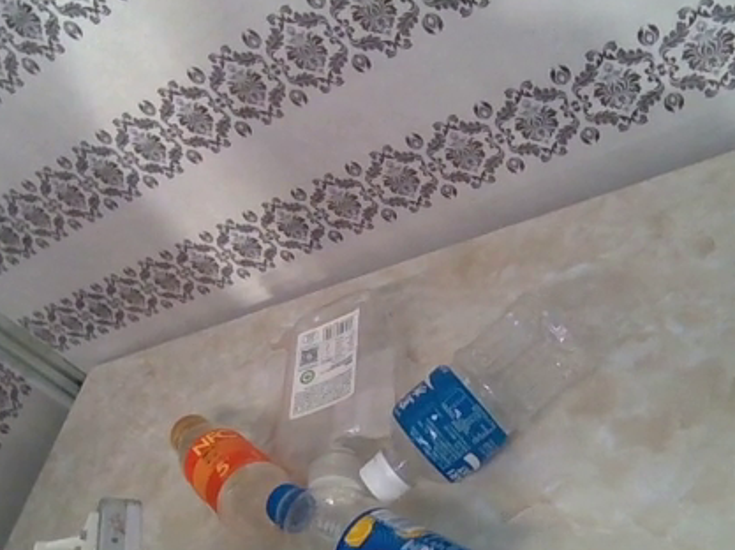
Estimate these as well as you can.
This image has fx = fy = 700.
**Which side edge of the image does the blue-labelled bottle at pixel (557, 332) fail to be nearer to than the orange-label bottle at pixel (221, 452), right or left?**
Left.

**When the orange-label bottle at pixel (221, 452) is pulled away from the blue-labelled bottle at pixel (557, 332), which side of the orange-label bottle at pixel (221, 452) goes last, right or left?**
Right.

